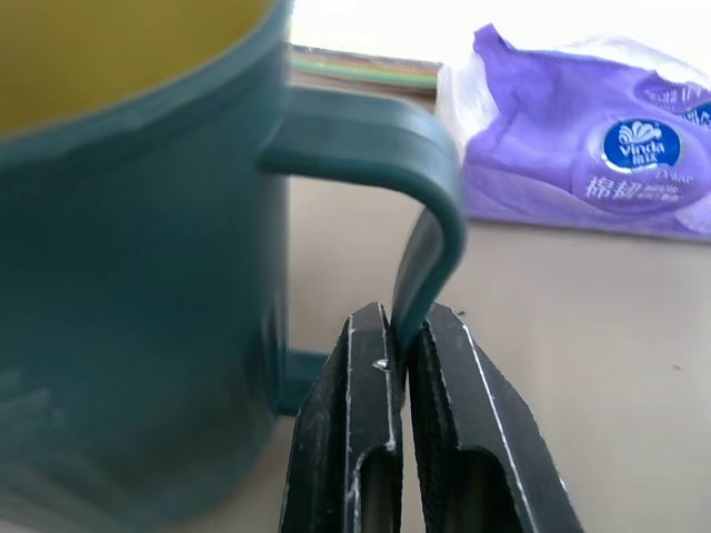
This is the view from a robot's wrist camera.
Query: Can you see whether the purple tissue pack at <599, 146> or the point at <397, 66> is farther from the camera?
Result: The point at <397, 66> is deeper.
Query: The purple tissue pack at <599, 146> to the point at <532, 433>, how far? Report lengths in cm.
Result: They're about 13.8cm apart.
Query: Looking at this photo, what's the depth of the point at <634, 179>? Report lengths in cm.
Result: Approximately 16.1cm.
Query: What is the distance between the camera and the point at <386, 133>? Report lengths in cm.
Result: Maybe 6.3cm.
